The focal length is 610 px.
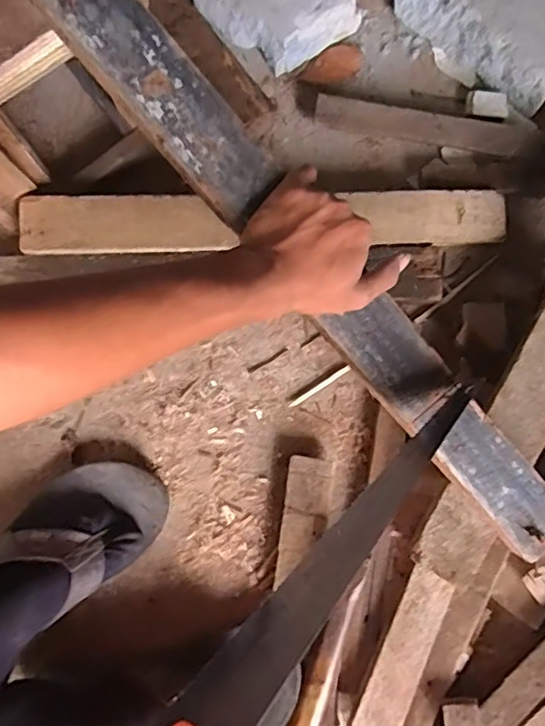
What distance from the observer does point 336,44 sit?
0.681m

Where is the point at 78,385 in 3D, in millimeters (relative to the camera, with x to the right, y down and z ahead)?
(-97, 11, 309)

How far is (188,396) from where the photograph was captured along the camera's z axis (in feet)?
2.133

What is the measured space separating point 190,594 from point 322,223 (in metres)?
0.403

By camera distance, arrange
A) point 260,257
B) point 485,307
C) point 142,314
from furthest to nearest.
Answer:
point 485,307 > point 260,257 > point 142,314

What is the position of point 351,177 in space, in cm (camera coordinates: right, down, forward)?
(8.9, -21.1, 67.4)

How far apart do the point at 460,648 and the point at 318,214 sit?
0.424 m

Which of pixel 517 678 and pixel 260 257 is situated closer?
pixel 260 257

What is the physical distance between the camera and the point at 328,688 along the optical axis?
0.568 metres

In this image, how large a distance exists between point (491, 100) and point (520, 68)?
44 mm

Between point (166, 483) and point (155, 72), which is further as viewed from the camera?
point (166, 483)

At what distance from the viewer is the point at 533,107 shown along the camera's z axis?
0.641m

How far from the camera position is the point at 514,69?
62.6 cm

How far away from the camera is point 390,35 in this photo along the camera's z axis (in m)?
0.687

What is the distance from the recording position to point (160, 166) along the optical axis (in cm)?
66.5

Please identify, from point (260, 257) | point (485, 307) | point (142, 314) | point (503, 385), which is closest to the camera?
point (142, 314)

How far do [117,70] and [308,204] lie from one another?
17.2 cm

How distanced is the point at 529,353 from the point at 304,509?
0.863 ft

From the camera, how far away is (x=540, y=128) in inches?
25.78

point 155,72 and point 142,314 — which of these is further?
point 155,72

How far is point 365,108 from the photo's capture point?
639mm

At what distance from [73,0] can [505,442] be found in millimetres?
482

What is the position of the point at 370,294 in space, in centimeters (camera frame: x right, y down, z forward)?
(7.5, -5.3, 46.1)
